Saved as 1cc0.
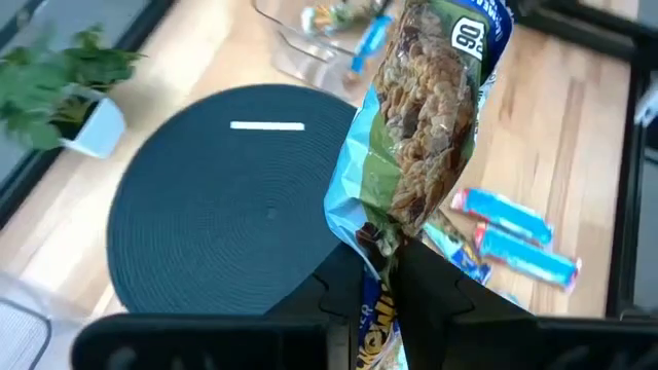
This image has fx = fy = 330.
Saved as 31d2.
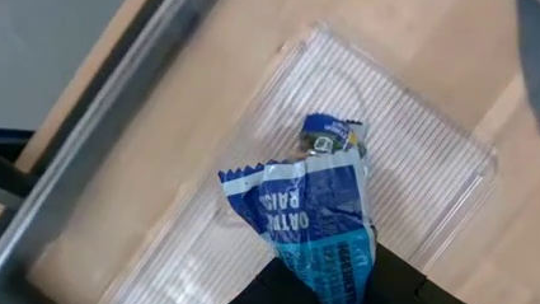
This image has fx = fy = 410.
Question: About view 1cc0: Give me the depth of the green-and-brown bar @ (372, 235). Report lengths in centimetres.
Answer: 8.4 centimetres

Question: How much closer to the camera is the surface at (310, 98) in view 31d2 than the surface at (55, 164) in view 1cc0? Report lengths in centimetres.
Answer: 21.3 centimetres

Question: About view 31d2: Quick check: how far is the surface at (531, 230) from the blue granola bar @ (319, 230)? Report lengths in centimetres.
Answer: 17.5 centimetres

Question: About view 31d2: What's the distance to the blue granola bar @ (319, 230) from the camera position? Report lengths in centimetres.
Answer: 7.3 centimetres

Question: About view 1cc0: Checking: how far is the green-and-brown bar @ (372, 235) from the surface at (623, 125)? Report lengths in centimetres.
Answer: 62.4 centimetres

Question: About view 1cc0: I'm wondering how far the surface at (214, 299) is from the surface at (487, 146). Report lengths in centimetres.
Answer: 41.5 centimetres

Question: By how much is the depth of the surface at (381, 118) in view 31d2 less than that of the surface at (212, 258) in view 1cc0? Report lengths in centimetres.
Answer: 18.8 centimetres

